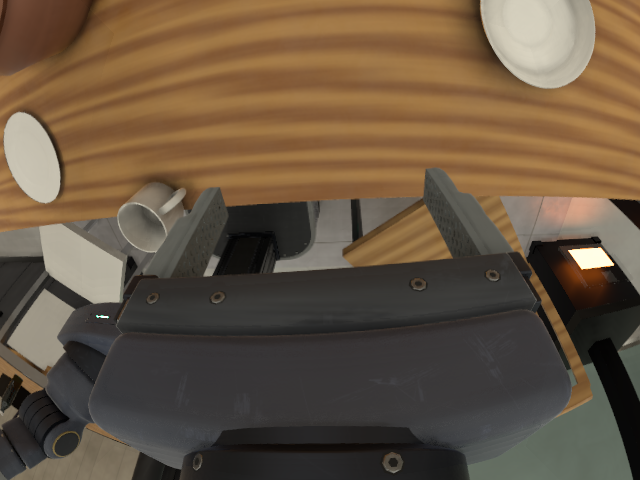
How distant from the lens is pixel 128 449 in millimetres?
1420

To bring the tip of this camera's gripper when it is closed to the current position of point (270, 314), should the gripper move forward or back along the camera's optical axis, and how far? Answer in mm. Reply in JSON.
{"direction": "back", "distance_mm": 93}

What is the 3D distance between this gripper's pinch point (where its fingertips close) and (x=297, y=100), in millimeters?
234

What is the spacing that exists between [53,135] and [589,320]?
1.710 meters

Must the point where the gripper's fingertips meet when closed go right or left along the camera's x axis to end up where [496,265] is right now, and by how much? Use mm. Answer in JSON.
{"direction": "right", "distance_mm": 46}

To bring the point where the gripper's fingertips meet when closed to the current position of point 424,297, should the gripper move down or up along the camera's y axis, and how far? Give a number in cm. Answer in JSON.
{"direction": "down", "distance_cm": 3.9}

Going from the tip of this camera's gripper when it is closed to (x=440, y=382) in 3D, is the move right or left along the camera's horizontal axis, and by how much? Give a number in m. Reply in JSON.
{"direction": "right", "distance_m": 0.021}

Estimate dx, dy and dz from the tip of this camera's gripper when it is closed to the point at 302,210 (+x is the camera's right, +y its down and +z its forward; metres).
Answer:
(-0.060, -0.072, 0.850)

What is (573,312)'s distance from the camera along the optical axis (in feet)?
3.152

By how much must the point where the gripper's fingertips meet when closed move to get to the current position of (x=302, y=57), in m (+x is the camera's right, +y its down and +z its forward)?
(-0.022, -0.186, 0.149)

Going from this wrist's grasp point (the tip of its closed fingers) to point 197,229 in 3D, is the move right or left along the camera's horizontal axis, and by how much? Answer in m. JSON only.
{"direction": "left", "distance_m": 0.056}

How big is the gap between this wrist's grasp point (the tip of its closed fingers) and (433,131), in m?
0.265

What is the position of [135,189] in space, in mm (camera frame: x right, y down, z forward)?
(-302, -83, 431)

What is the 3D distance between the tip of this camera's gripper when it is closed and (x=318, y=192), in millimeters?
262

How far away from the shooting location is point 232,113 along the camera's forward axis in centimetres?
35.6

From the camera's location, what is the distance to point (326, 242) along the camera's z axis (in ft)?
4.610

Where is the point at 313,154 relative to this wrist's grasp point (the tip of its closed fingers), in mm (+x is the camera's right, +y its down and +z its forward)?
(-10, -85, 225)

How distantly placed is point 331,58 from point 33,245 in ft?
8.528

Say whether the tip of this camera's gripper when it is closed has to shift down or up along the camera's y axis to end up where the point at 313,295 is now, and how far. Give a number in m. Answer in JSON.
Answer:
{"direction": "down", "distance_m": 0.039}

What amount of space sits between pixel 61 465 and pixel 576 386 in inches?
114.79
